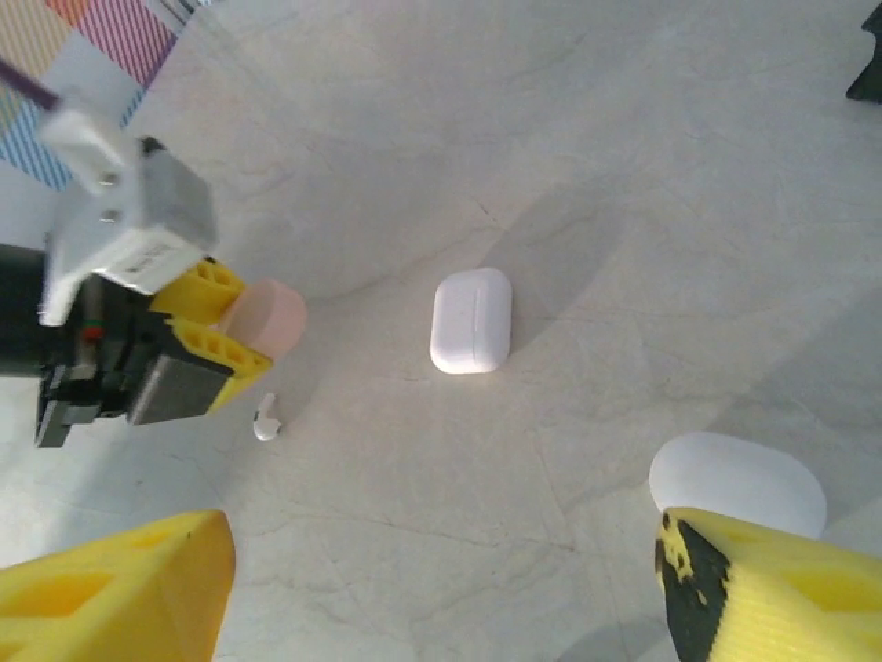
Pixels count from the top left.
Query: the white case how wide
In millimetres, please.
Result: Roughly 43 mm.
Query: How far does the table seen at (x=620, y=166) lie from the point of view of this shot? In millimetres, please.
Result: Roughly 306 mm.
